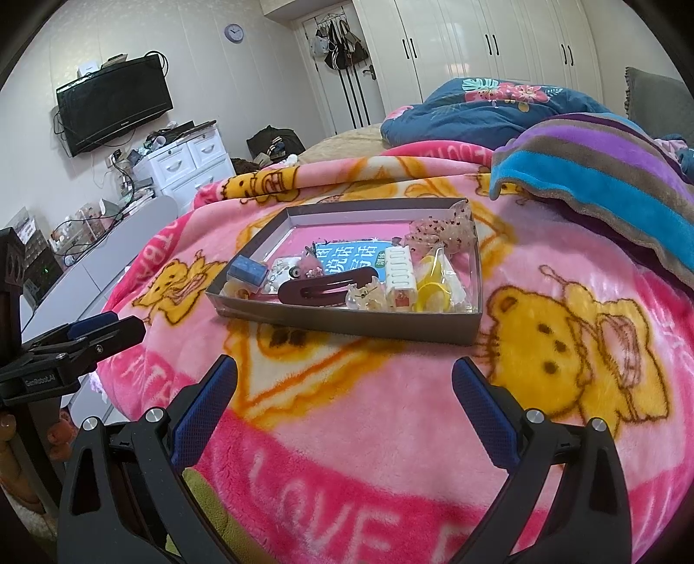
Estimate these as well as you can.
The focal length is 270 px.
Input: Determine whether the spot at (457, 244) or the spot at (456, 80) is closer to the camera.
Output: The spot at (457, 244).
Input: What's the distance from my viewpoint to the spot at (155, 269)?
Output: 48.2 cm.
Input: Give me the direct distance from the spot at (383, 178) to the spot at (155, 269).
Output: 53.4 cm.
